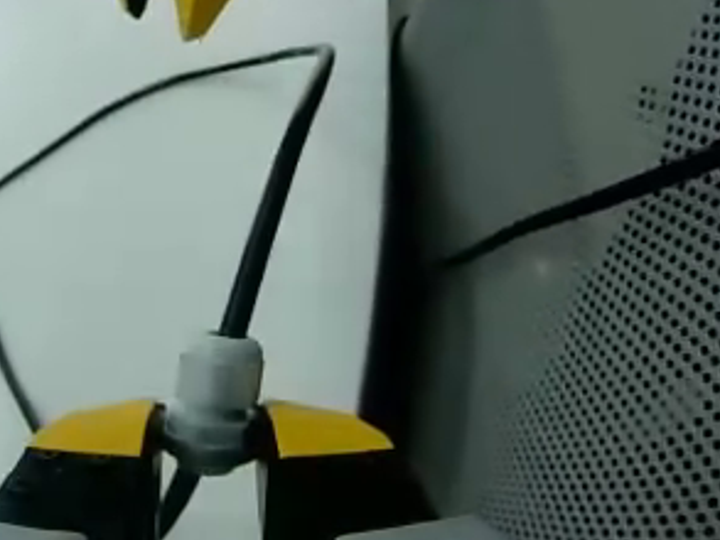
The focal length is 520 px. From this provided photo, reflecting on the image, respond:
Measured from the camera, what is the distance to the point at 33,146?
33.7cm

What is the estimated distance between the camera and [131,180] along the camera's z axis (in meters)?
0.306

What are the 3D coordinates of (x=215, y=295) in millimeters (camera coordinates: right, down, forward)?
(-76, 14, 268)

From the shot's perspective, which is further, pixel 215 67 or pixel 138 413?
pixel 215 67

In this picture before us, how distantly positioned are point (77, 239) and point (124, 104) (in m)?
0.111

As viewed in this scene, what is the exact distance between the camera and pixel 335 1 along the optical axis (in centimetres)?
33.5

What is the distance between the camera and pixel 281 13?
0.341 metres

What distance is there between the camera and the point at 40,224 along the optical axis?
0.306 meters

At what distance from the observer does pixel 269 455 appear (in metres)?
0.096

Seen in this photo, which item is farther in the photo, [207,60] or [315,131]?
[207,60]

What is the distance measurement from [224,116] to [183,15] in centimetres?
15.7

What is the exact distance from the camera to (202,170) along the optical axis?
300 millimetres

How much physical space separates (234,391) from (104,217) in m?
0.244

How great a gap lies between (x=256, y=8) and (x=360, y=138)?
152mm

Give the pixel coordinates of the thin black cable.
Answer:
[261,217]

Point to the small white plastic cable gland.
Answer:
(217, 391)

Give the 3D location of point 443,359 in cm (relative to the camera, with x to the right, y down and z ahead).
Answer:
(4.1, 4.3, 24.3)

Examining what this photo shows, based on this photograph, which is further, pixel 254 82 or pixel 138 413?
pixel 254 82

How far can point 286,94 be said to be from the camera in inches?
12.22
